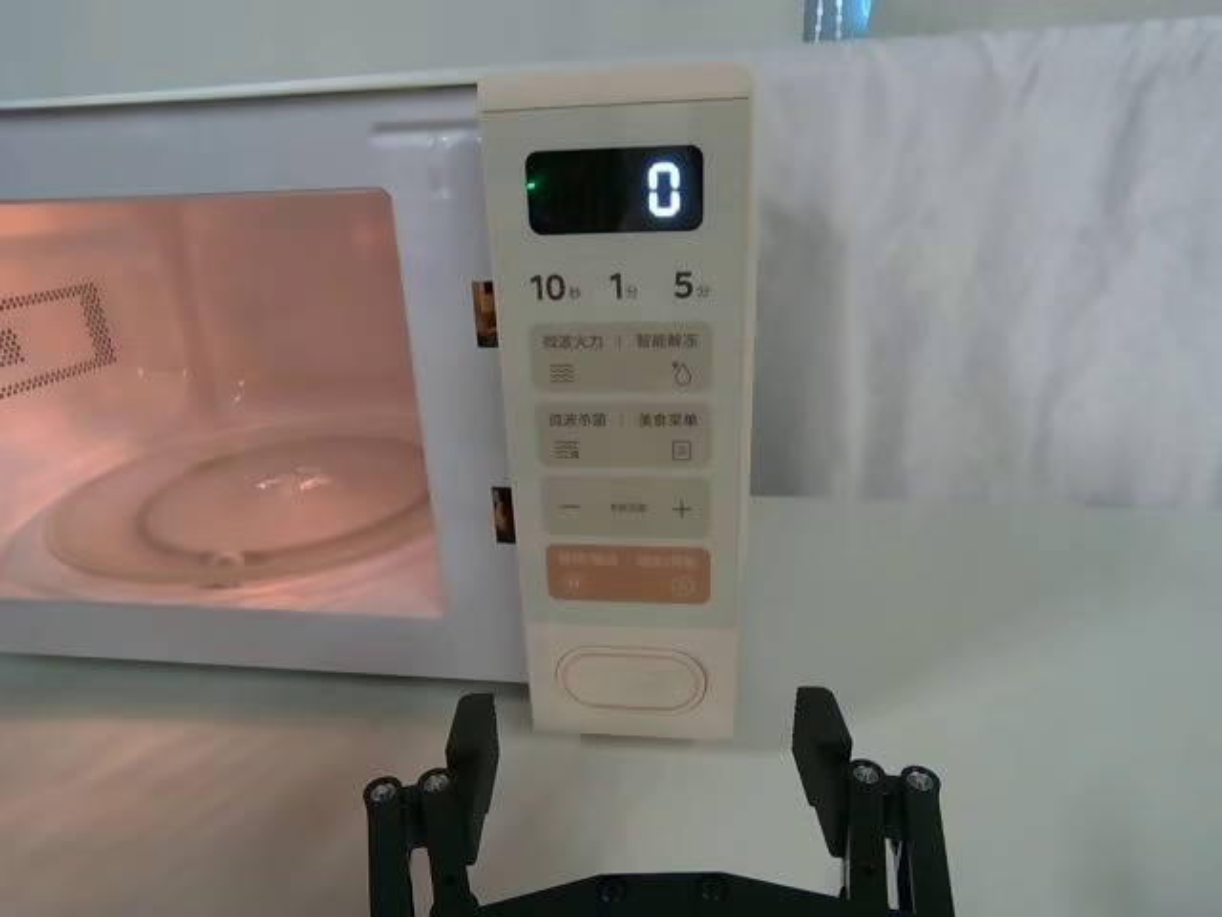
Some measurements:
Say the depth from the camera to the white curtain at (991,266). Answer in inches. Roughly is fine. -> 22 in
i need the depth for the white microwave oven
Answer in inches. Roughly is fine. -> 10 in
